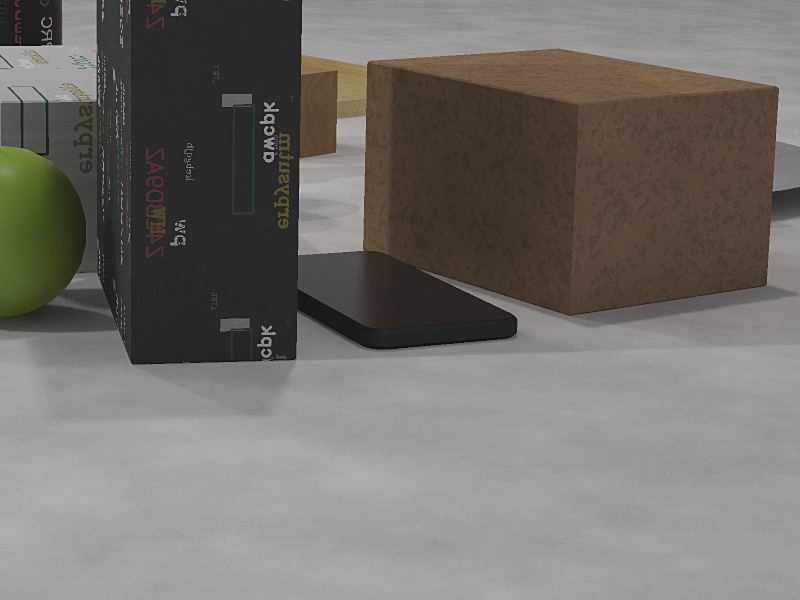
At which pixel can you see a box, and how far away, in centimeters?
(570,176), 94.5 centimeters

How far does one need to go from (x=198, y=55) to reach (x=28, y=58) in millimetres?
308

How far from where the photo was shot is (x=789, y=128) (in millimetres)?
1482

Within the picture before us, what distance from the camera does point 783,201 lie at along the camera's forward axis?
1227mm

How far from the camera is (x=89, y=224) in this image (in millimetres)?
1008

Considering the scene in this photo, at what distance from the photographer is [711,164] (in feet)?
3.237

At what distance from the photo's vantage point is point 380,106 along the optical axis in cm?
104.8

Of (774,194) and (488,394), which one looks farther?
(774,194)

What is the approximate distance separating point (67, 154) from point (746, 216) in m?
0.296

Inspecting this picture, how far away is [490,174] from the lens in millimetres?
988

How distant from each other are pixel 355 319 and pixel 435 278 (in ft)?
0.278

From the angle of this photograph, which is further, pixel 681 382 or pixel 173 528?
pixel 681 382

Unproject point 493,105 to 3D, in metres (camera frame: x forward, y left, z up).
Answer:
(0.981, -0.040, 0.083)

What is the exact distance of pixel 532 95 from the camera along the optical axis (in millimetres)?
959

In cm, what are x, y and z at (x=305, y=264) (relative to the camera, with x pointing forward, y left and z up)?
(100.3, 4.1, 1.5)

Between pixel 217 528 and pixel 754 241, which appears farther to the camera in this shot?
pixel 754 241

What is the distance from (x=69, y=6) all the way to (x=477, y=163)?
3.834 feet

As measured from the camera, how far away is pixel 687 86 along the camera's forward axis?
3.260 feet
